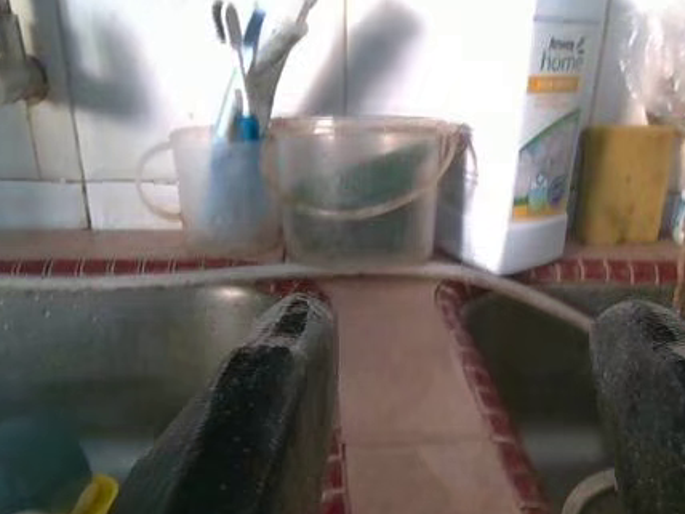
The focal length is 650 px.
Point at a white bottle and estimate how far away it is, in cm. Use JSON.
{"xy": [528, 69], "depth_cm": 37.2}
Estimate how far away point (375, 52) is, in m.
0.457
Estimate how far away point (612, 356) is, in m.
0.094
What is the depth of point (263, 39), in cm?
36.9
